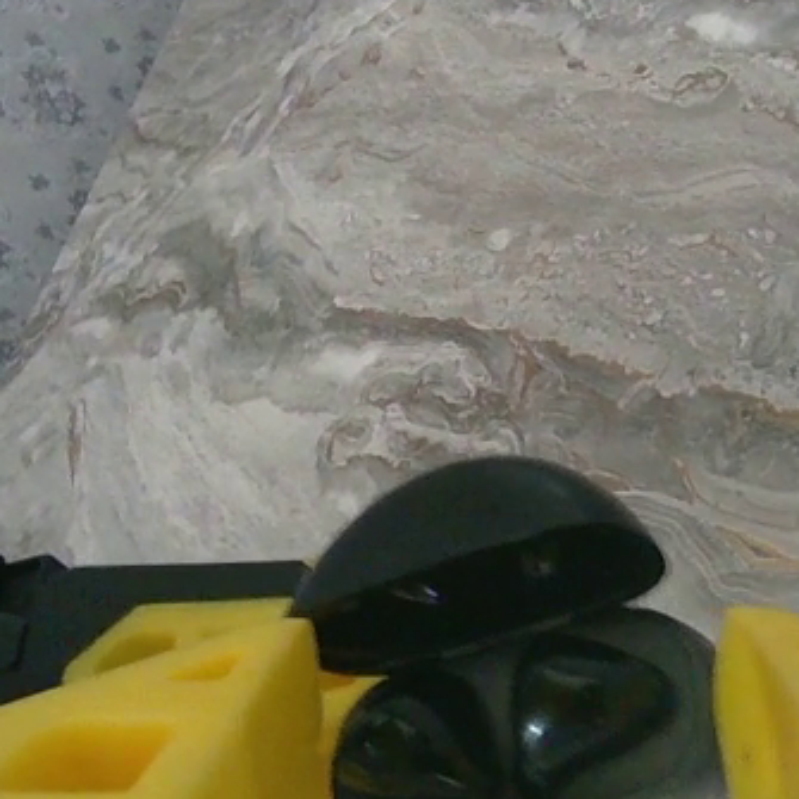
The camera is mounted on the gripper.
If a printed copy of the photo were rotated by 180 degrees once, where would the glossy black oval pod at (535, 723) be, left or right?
left
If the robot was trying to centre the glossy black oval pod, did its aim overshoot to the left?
yes
